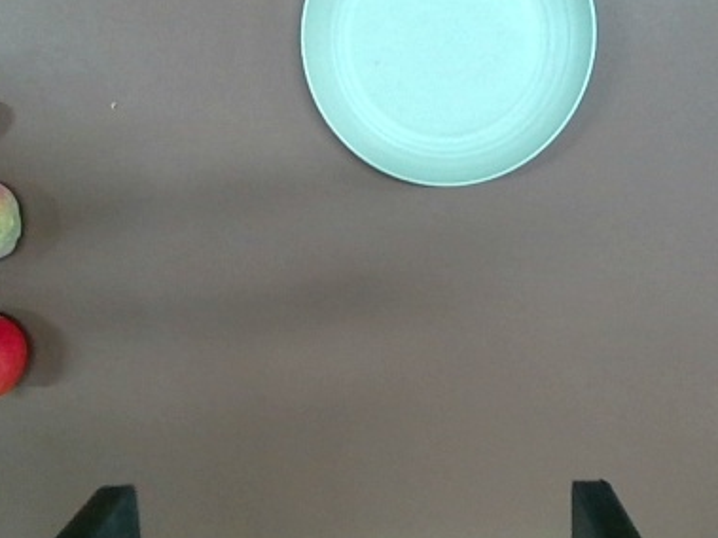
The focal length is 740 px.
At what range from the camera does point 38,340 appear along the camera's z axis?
2.273 feet

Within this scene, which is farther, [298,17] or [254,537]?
[254,537]

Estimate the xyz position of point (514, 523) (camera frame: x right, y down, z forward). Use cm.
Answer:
(14.4, 23.5, 68.3)

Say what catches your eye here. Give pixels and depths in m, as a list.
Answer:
- green plate (448, 33): 0.558 m

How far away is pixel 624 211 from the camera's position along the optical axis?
23.04 inches

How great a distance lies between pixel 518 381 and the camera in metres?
0.64

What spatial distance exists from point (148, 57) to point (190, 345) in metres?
0.25

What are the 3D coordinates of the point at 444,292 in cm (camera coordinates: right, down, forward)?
(7.3, 2.0, 62.6)

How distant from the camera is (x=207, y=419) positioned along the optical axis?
693 mm

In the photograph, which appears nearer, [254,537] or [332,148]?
[332,148]

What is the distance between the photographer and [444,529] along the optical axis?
0.69 m

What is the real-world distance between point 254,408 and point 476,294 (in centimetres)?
22.9

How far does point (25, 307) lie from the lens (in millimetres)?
685

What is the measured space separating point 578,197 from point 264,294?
0.919ft

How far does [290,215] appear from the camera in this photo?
624 millimetres

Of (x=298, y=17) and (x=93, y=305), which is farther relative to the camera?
(x=93, y=305)

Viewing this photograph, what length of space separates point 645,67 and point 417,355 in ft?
1.00

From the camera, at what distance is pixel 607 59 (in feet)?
1.81
